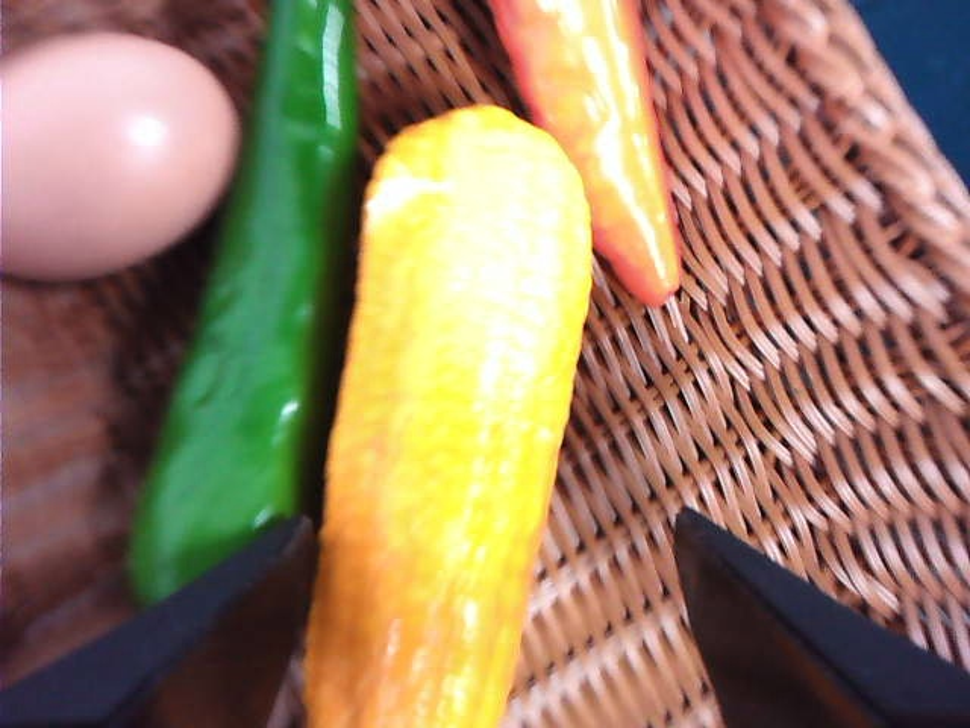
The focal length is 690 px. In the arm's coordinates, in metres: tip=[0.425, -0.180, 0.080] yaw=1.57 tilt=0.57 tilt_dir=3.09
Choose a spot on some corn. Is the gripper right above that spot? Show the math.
Corn: pixel (456, 410)
Spot straight below the gripper: (501, 530)
Error right in the picture: about -0.008 m
Error up in the picture: about 0.020 m
Picture right, in the arm's axes = (cos(yaw), sin(yaw)) = (cos(1.57), sin(1.57)) = (0.001, 1.000)
Picture up, in the arm's axes = (-sin(yaw), cos(yaw)) = (-1.000, 0.001)
Move = error right * picture right + error up * picture up = -0.008 * (0.001, 1.000) + 0.020 * (-1.000, 0.001) = (-0.020, -0.008) m
New position = tip + move = (0.425, -0.180) + (-0.020, -0.008) = (0.405, -0.188) m
Distance to move = sqrt((-0.020)^2 + (-0.008)^2) = 0.022 m
Lined up (within 0.02 m)? 0.022 >= 0.02, so no
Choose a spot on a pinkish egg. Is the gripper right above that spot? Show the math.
Pinkish egg: pixel (108, 152)
Spot straight below the gripper: (501, 530)
Error right in the picture: about -0.077 m
Error up in the picture: about 0.073 m
Picture right, in the arm's axes = (cos(yaw), sin(yaw)) = (cos(1.57), sin(1.57)) = (0.001, 1.000)
Picture up, in the arm's axes = (-sin(yaw), cos(yaw)) = (-1.000, 0.001)
Move = error right * picture right + error up * picture up = -0.077 * (0.001, 1.000) + 0.073 * (-1.000, 0.001) = (-0.073, -0.077) m
New position = tip + move = (0.425, -0.180) + (-0.073, -0.077) = (0.352, -0.257) m
Distance to move = sqrt((-0.073)^2 + (-0.077)^2) = 0.106 m
Lined up (within 0.02 m)? 0.106 >= 0.02, so no
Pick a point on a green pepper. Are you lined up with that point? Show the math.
Green pepper: pixel (258, 334)
Spot straight below the gripper: (501, 530)
Error right in the picture: about -0.046 m
Error up in the picture: about 0.037 m
Picture right, in the arm's axes = (cos(yaw), sin(yaw)) = (cos(1.57), sin(1.57)) = (0.001, 1.000)
Picture up, in the arm's axes = (-sin(yaw), cos(yaw)) = (-1.000, 0.001)
Move = error right * picture right + error up * picture up = -0.046 * (0.001, 1.000) + 0.037 * (-1.000, 0.001) = (-0.037, -0.046) m
New position = tip + move = (0.425, -0.180) + (-0.037, -0.046) = (0.388, -0.226) m
Distance to move = sqrt((-0.037)^2 + (-0.046)^2) = 0.059 m
Lined up (within 0.02 m)? 0.059 >= 0.02, so no
